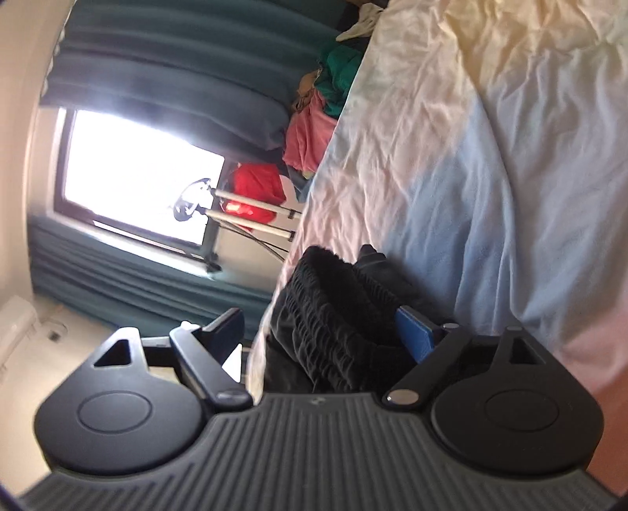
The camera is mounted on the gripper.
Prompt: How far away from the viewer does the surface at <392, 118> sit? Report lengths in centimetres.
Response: 38.3cm

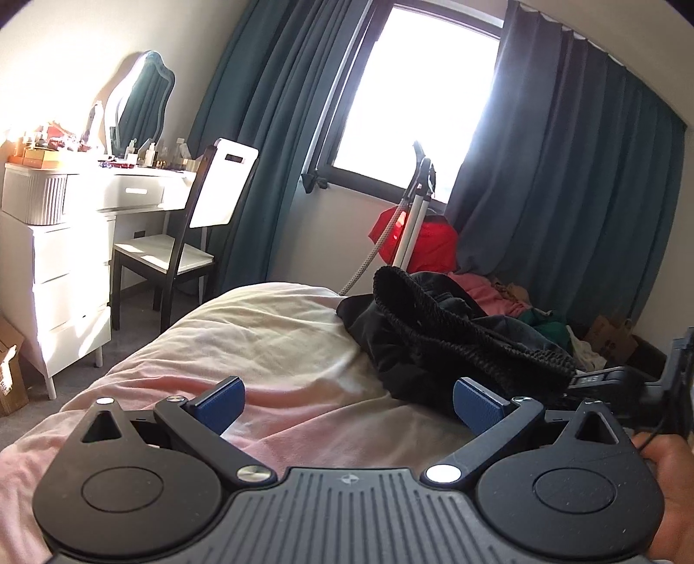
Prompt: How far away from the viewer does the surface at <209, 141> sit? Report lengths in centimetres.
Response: 163.6cm

